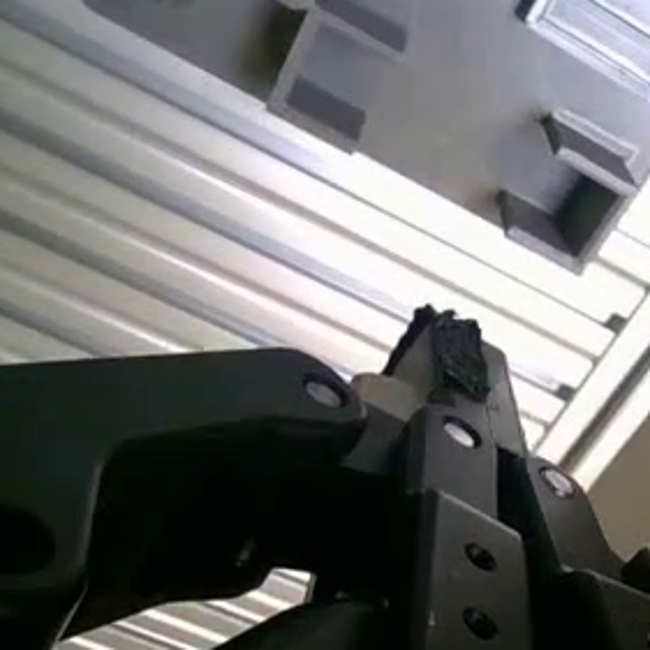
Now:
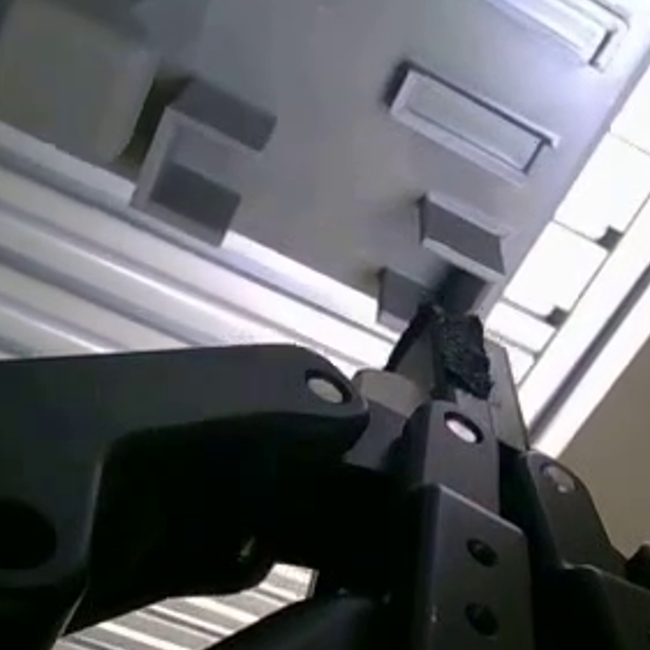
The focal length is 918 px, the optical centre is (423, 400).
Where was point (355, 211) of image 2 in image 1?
[479, 129]
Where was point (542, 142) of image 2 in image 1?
out of view
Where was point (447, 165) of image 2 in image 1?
[576, 81]
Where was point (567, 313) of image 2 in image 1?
out of view
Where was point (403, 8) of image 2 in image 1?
out of view
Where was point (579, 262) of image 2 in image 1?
out of view
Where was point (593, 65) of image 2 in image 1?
out of view
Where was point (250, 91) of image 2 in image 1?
[384, 1]
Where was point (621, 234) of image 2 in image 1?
out of view
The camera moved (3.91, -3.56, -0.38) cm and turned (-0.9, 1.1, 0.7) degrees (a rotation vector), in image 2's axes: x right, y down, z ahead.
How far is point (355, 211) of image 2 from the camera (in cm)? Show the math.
Match in image 1: (479, 129)
Lens distortion: small
Corrected for the turn = (479, 129) rotated by (0.9, -1.1, -0.7) degrees = (458, 113)
Parallax in x = 458 - 355 = 103 px
Pixels from centre = 458 - 423 = 35 px
Depth = (focal length * move right - pixels from centre * move ahead) / parallax = (918 * 3.91 - 35 * (-0.38)) / 103 = (3589.38 - (-13.3)) / 103 = 3602.68 / 103 = 35.0 cm
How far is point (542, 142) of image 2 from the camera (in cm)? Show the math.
Match in image 1: out of view, so can't triangulate
Estimated depth ≈ 32.5 cm
